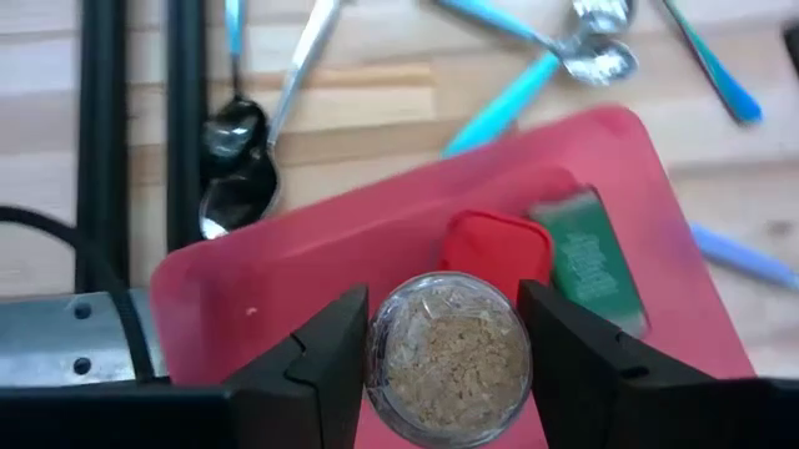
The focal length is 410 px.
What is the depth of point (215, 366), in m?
0.23
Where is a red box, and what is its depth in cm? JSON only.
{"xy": [501, 243], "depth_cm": 17.4}
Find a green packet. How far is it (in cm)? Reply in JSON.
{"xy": [587, 261], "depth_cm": 21.1}
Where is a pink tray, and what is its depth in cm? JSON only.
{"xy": [312, 261], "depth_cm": 25.6}
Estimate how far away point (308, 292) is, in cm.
25.4
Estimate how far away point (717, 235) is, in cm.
25.8
